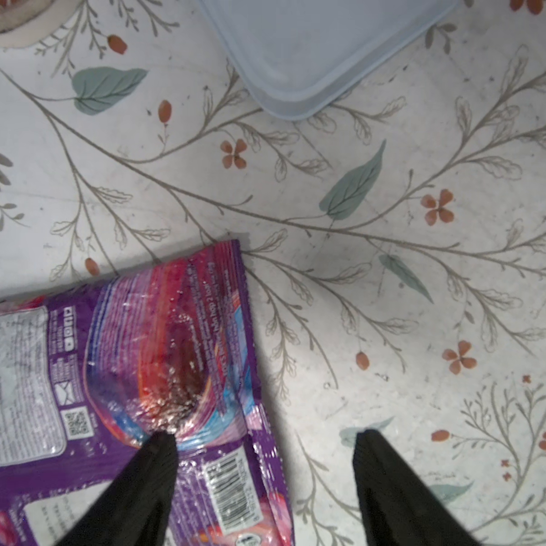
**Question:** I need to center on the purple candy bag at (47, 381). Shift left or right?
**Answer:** Left, judging by the image.

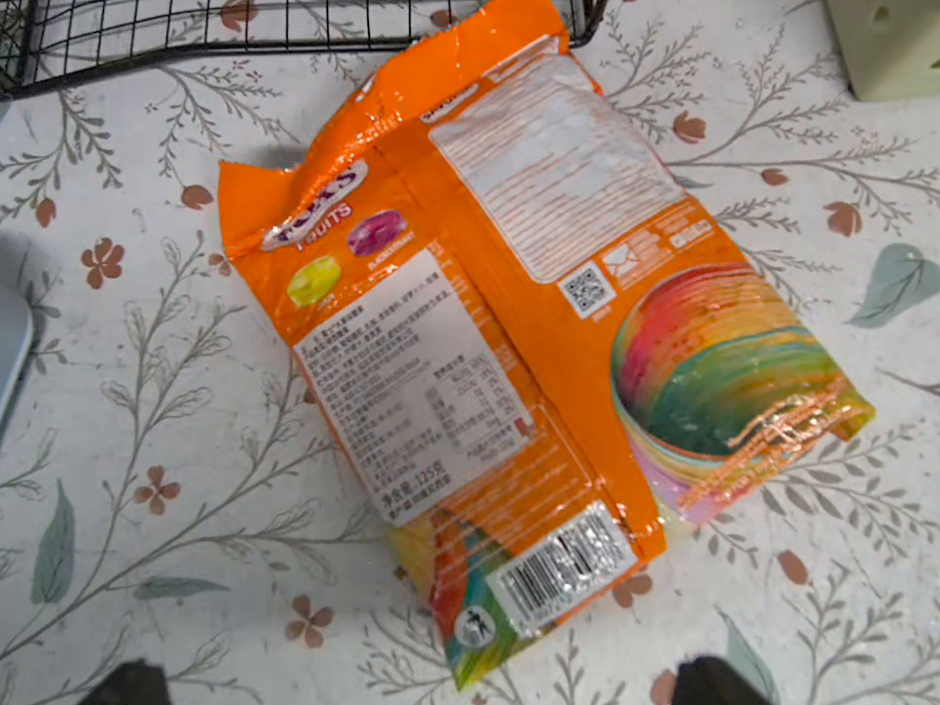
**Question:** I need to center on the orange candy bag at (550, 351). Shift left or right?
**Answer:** Right, judging by the image.

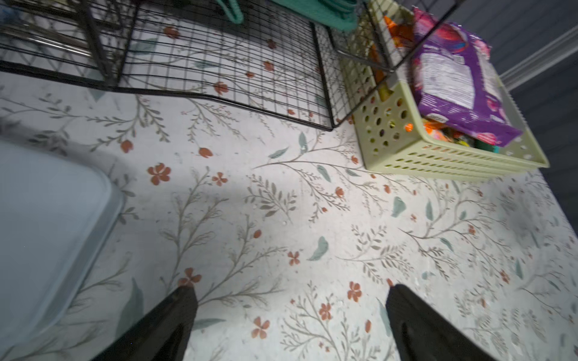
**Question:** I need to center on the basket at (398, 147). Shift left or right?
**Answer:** Right, judging by the image.

